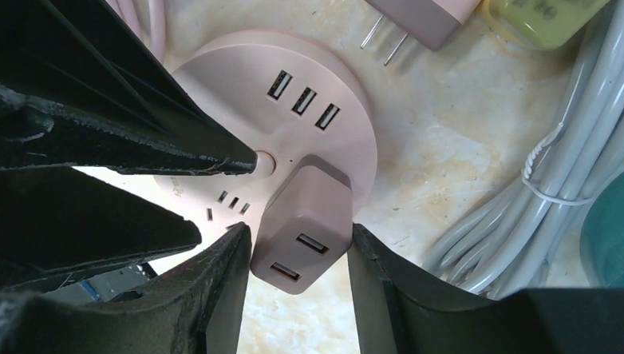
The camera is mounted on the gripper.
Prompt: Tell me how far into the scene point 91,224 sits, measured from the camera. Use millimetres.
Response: 124

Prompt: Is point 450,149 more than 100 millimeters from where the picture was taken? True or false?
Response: True.

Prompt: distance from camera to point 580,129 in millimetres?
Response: 123

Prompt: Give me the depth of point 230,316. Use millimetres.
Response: 105

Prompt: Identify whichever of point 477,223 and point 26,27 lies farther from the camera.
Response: point 477,223

